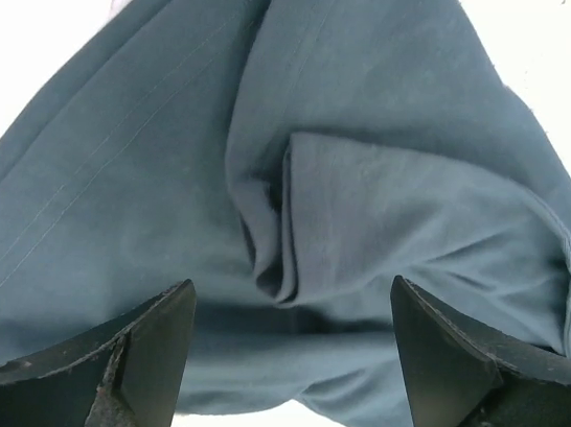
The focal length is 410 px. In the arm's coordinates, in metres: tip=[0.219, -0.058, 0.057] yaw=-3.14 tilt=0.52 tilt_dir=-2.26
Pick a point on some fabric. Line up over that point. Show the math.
Fabric: pixel (286, 148)
Spot straight below the gripper: (278, 270)
Gap right in the picture ≈ 0.014 m
Gap up in the picture ≈ 0.039 m
Picture right, in the arm's axes = (cos(yaw), sin(yaw)) = (cos(-3.14), sin(-3.14)) = (-1.000, -0.002)
Picture up, in the arm's axes = (-sin(yaw), cos(yaw)) = (0.002, -1.000)
Move = gap right × picture right + gap up × picture up = 0.014 × (-1.000, -0.002) + 0.039 × (0.002, -1.000) = (-0.014, -0.039) m
New position = tip + move = (0.219, -0.058) + (-0.014, -0.039) = (0.205, -0.097) m
Distance to move = √((-0.014)² + (-0.039)²) = 0.041 m
Already lined up (within 0.02 m)? 0.041 ≥ 0.02, so no
